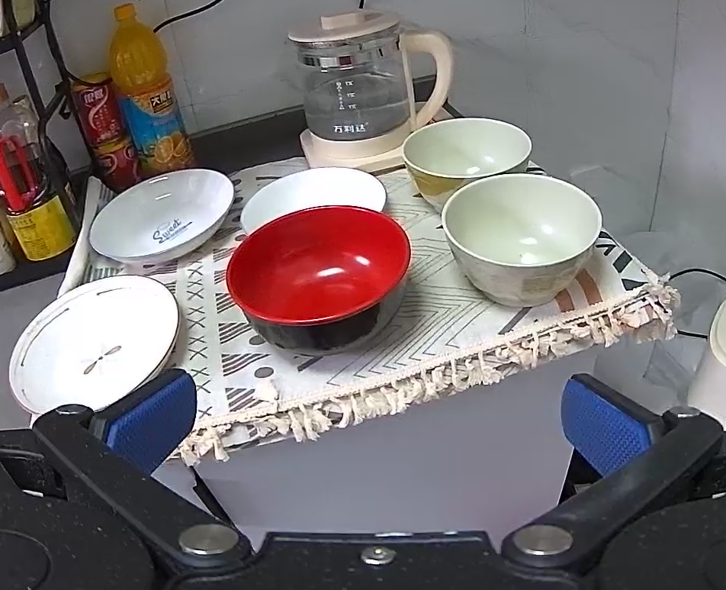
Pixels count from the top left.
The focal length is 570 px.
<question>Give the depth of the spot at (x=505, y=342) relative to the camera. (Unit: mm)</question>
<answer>509 millimeters</answer>
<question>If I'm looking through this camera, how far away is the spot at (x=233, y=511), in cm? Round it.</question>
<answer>62 centimeters</answer>
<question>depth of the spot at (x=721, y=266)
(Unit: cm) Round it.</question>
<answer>106 centimeters</answer>
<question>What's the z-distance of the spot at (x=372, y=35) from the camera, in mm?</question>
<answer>636 millimeters</answer>
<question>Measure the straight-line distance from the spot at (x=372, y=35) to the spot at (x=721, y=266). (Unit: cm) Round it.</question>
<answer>92 centimeters</answer>
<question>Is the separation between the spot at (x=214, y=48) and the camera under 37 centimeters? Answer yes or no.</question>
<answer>no</answer>
